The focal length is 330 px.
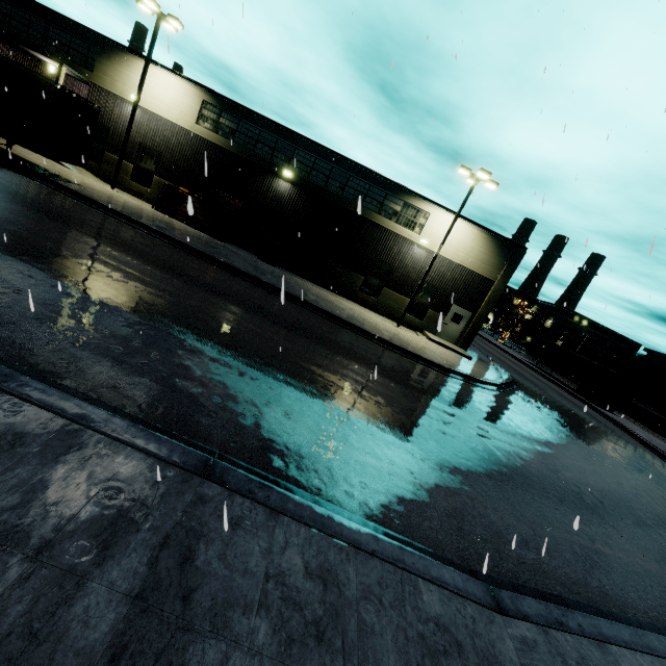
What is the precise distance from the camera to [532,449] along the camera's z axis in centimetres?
1106

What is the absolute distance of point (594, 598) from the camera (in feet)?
17.2

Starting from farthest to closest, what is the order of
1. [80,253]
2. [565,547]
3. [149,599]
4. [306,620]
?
[80,253]
[565,547]
[306,620]
[149,599]

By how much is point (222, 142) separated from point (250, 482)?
76.3 ft

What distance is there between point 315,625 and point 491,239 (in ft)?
76.3

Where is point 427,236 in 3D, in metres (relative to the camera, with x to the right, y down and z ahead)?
(6.20, -6.33, 21.91)

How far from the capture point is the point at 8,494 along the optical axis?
260 cm

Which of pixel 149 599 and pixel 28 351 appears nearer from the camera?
pixel 149 599

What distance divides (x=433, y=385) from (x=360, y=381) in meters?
4.55

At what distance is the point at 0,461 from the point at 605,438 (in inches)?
982

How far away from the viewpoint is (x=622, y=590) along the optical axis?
229 inches

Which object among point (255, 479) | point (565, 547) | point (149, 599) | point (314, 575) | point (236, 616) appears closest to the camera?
point (149, 599)

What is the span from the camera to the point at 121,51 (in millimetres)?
20516

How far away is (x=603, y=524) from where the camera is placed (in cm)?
802

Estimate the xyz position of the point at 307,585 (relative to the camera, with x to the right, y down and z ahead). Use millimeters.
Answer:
(-231, 2291, 3023)

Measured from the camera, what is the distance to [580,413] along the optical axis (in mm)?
23781

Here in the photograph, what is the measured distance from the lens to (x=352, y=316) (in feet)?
54.3

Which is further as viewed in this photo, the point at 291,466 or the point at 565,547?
the point at 565,547

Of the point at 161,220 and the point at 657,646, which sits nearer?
the point at 657,646

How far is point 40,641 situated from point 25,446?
168 centimetres

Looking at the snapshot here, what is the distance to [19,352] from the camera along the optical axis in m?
4.45

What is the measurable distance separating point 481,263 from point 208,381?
20911mm

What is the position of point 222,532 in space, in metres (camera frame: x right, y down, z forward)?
(-1.03, 1.86, 3.11)
